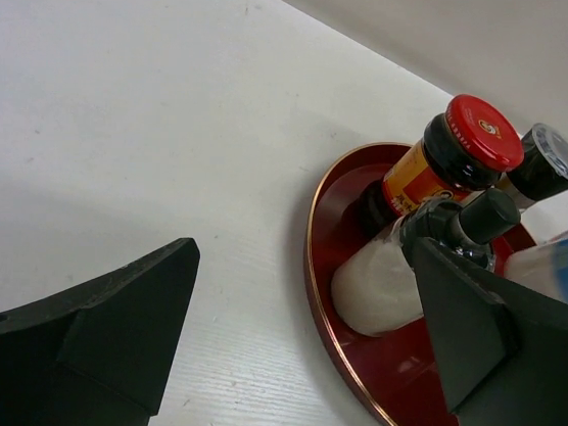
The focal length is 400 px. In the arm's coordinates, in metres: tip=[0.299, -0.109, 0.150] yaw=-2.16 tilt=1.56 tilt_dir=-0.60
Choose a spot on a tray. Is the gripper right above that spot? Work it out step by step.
Tray: pixel (388, 371)
Going straight down, the gripper lands at: (200, 353)
Offset right in the image ≈ 0.139 m
Offset up in the image ≈ 0.006 m, after correcting for the viewing angle (in raw pixels, the point is below the landing spot)
Image right, in the arm's axes = (cos(yaw), sin(yaw)) = (cos(-2.16), sin(-2.16)) = (-0.556, -0.831)
Image up, in the arm's axes = (-sin(yaw), cos(yaw)) = (0.831, -0.556)
Move = offset right × image right + offset up × image up = 0.139 × (-0.556, -0.831) + 0.006 × (0.831, -0.556) = (-0.072, -0.119) m
Goal = tip + move = (0.299, -0.109) + (-0.072, -0.119) = (0.227, -0.228) m
Distance to move = √((-0.072)² + (-0.119)²) = 0.139 m
Lined up (within 0.02 m)? 0.139 ≥ 0.02, so no
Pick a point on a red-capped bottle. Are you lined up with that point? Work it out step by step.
Red-capped bottle: pixel (470, 143)
Going straight down, the gripper lands at: (200, 353)
Offset right in the image ≈ 0.119 m
Offset up in the image ≈ 0.113 m
Image right, in the arm's axes = (cos(yaw), sin(yaw)) = (cos(-2.16), sin(-2.16)) = (-0.556, -0.831)
Image up, in the arm's axes = (-sin(yaw), cos(yaw)) = (0.831, -0.556)
Move = offset right × image right + offset up × image up = 0.119 × (-0.556, -0.831) + 0.113 × (0.831, -0.556) = (0.028, -0.162) m
Goal = tip + move = (0.299, -0.109) + (0.028, -0.162) = (0.327, -0.271) m
Distance to move = √(0.028² + (-0.162)²) = 0.164 m
Lined up (within 0.02 m)? 0.164 ≥ 0.02, so no
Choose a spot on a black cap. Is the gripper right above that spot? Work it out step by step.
Black cap: pixel (490, 215)
Going straight down, the gripper lands at: (200, 353)
Offset right in the image ≈ 0.106 m
Offset up in the image ≈ 0.046 m
Image right, in the arm's axes = (cos(yaw), sin(yaw)) = (cos(-2.16), sin(-2.16)) = (-0.556, -0.831)
Image up, in the arm's axes = (-sin(yaw), cos(yaw)) = (0.831, -0.556)
Move = offset right × image right + offset up × image up = 0.106 × (-0.556, -0.831) + 0.046 × (0.831, -0.556) = (-0.021, -0.114) m
Goal = tip + move = (0.299, -0.109) + (-0.021, -0.114) = (0.278, -0.223) m
Distance to move = √((-0.021)² + (-0.114)²) = 0.116 m
Lined up (within 0.02 m)? 0.116 ≥ 0.02, so no
